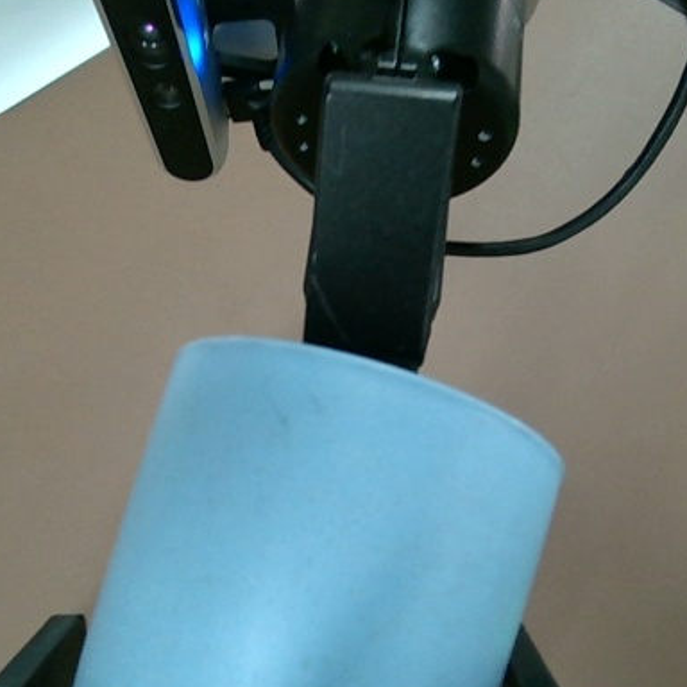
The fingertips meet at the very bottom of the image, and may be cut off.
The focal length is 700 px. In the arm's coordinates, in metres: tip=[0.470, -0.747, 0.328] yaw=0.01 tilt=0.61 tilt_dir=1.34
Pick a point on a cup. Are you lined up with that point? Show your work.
Cup: at (324, 591)
Where the gripper would land if lowered vertically: (284, 661)
Error right in the picture ≈ 0.000 m
Error up in the picture ≈ 0.001 m
Picture right, in the arm's axes = (cos(yaw), sin(yaw)) = (cos(0.01), sin(0.01)) = (1.000, 0.010)
Picture up, in the arm's axes = (-sin(yaw), cos(yaw)) = (-0.010, 1.000)
Move = error right * picture right + error up * picture up = 0.000 * (1.000, 0.010) + 0.001 * (-0.010, 1.000) = (0.000, 0.001) m
New position = tip + move = (0.470, -0.747) + (0.000, 0.001) = (0.470, -0.746) m
Distance to move = sqrt(0.000^2 + 0.001^2) = 0.001 m
Lined up (within 0.02 m)? 0.001 < 0.02, so yes
